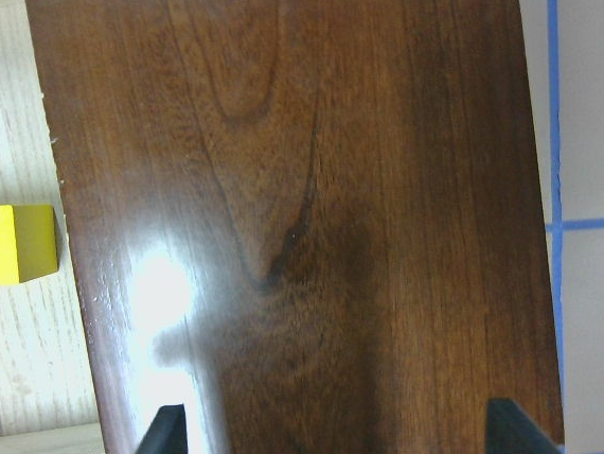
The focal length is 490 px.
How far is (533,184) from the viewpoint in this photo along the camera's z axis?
10.62 inches

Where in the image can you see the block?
(1, 244)

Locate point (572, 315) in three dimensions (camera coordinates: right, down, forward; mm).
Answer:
(274, 90, 497)

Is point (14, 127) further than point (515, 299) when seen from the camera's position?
Yes

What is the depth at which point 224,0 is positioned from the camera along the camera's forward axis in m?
0.260

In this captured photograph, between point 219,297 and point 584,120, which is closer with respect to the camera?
point 219,297

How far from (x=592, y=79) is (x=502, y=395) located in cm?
36.0

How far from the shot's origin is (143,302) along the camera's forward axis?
26.7 cm

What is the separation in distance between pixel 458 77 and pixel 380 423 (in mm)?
195

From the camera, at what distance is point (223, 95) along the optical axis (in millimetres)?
263

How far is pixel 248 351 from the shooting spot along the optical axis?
0.271 meters

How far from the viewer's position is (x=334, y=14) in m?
0.262

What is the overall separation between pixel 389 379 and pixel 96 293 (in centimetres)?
16.8

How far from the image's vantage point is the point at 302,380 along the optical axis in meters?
0.272

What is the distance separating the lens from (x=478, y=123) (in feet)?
0.875

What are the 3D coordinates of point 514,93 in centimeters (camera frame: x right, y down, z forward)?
(11.5, -7.2, 26.6)

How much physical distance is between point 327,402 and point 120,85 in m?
0.207
